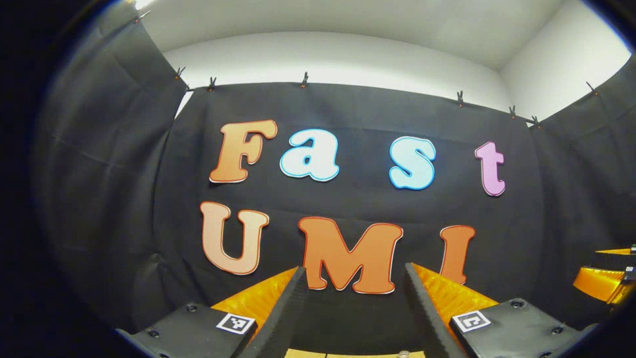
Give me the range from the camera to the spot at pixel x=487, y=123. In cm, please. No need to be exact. ~69 cm.
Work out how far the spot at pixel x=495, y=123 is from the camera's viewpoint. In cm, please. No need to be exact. ~68 cm.
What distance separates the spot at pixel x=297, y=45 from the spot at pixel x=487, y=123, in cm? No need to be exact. ~151 cm.
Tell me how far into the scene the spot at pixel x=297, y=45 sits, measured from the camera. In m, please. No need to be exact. ~1.37 m.
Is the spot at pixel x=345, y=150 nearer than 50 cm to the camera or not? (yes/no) No.
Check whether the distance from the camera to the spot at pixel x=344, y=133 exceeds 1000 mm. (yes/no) No.
